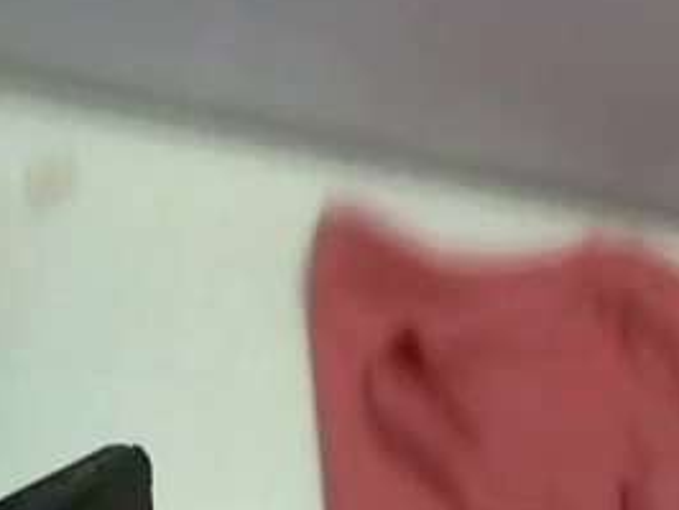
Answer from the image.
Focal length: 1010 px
What is the distance between the camera and the spot at column 486, row 480?
(A) 46.6 centimeters (B) 12.5 centimeters (C) 24.2 centimeters (D) 89.9 centimeters
A
The spot at column 162, row 103 or the spot at column 396, row 414, which one's closer?
(A) the spot at column 396, row 414 (B) the spot at column 162, row 103
A
Estimate depth: the spot at column 608, row 49.
(A) 51.6 centimeters (B) 166.5 centimeters (C) 28.7 centimeters (D) 92.7 centimeters
A
From where this photo was taken, how far away is the spot at column 251, row 151?
(A) 16.0 centimeters (B) 8.7 centimeters (C) 29.6 centimeters (D) 54.7 centimeters
D
